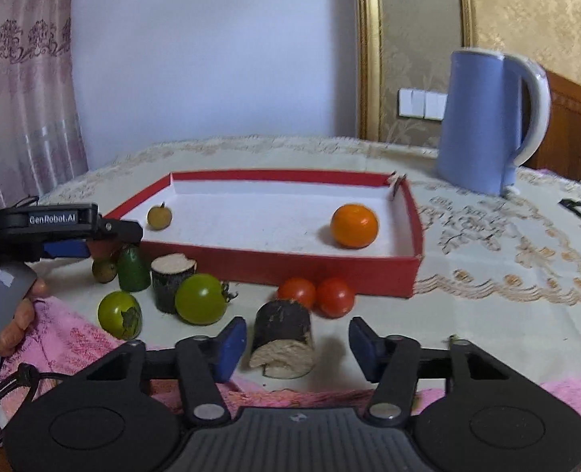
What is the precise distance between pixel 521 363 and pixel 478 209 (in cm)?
25.7

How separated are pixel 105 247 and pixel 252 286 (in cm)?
15.1

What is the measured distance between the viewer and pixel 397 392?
0.060 m

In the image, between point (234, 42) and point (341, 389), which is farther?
point (234, 42)

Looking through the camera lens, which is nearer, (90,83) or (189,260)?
(189,260)

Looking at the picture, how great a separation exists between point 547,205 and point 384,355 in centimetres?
48.1

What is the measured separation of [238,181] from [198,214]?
7.5 centimetres

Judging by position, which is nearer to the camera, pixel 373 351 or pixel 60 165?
pixel 373 351

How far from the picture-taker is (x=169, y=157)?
645mm

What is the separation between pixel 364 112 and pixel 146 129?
0.843 meters

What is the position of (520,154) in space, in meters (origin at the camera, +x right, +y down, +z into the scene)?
(0.333, -0.124, 0.331)

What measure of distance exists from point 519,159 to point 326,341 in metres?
0.396

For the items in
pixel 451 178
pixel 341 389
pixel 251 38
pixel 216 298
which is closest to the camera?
pixel 341 389

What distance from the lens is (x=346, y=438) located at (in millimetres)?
46

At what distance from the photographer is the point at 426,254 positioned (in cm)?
25.6

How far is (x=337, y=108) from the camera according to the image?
96.6cm

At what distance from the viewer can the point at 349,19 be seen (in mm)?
805

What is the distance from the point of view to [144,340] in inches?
7.03

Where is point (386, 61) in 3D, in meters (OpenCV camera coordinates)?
(0.297, -0.554, 0.791)

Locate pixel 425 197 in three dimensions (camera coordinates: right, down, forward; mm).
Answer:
(183, -53, 375)

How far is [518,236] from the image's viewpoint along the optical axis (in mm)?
272

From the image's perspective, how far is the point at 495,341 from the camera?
157mm

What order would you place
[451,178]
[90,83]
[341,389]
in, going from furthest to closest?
[90,83] → [451,178] → [341,389]
